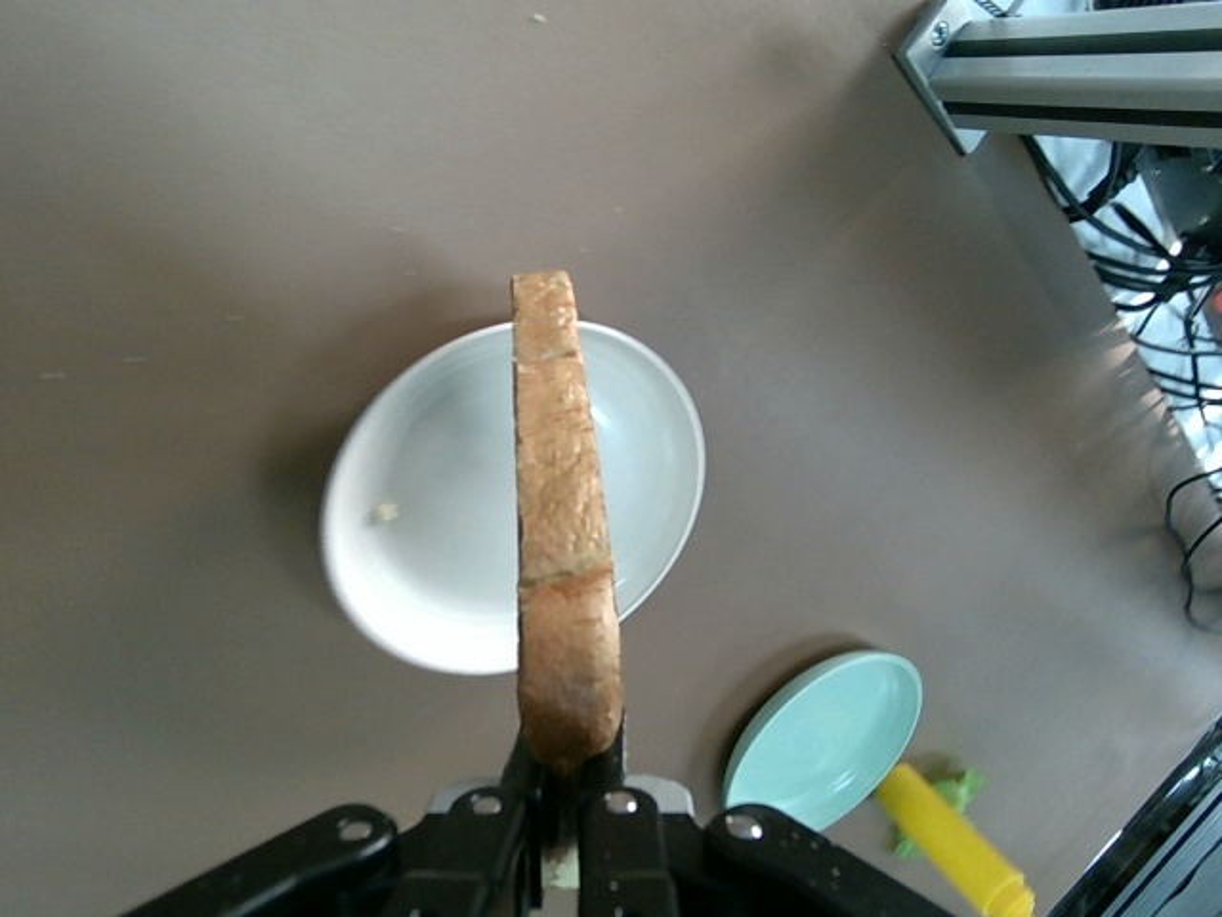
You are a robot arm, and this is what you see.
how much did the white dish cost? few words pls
Can't tell from a photo.

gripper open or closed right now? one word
Closed

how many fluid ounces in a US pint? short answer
16 fluid ounces.

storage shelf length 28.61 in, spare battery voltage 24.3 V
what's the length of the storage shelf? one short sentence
The storage shelf is 28.61 in long.

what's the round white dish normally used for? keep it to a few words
Serving or holding food.

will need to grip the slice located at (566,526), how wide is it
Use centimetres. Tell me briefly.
Around 1.7 cm, I'd say.

